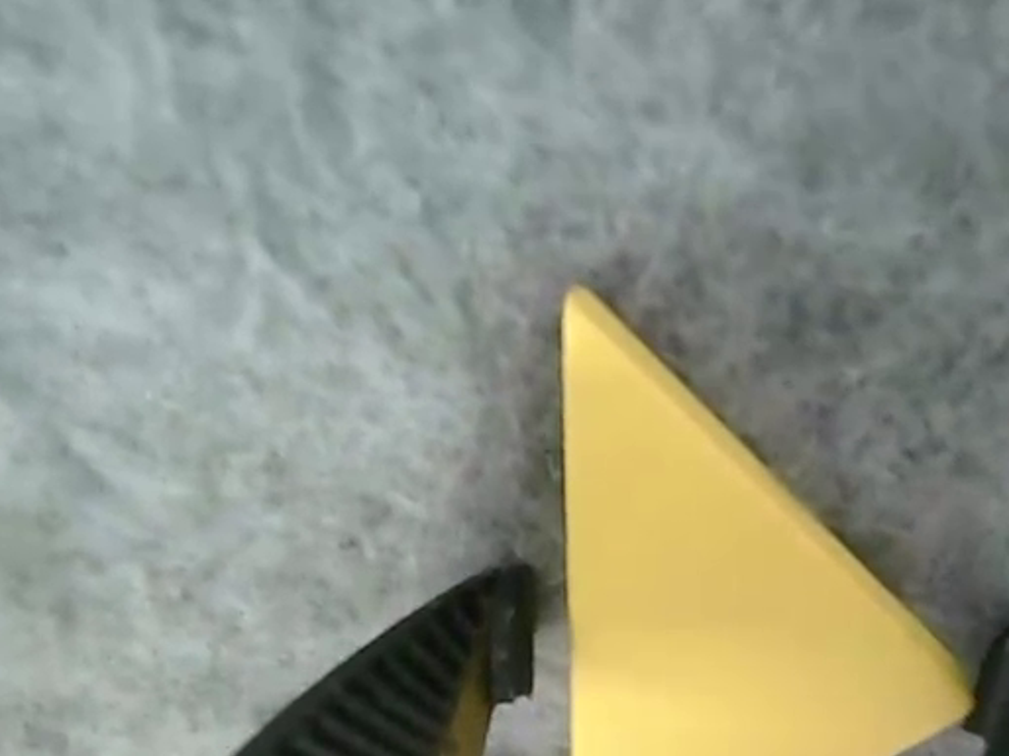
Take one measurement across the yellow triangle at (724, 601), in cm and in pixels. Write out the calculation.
Physical span ~ 4.0 cm
Edges: (569, 605), (893, 597)
Span in the image = sqrt((893 - 569)**2 + (605 - 597)**2) = 324 px
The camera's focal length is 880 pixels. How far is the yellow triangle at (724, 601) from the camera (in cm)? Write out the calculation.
Distance from the camera = focal length * physical span / span in the image = 880 * 4.0 / 324 = 10.9 cm
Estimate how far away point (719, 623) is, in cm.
11.2
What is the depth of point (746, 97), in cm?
9.2
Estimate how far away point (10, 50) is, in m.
0.092
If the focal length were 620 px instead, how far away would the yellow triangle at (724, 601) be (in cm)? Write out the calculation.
Distance from the camera = focal length * physical span / span in the image = 620 * 4.0 / 324 = 7.7 cm
